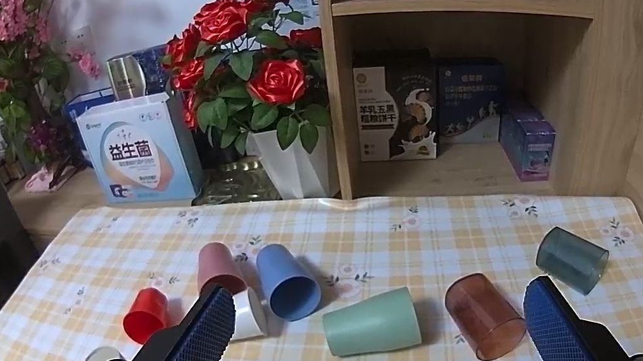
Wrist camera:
**Question:** Compute the depth of the mint-green cup in camera coordinates.
**Answer:** 421 mm.

**Question:** Length of the mint-green cup?
**Answer:** 104 mm.

**Question:** Give me the range from the camera to the translucent brown tumbler.
**Answer:** 405 mm.

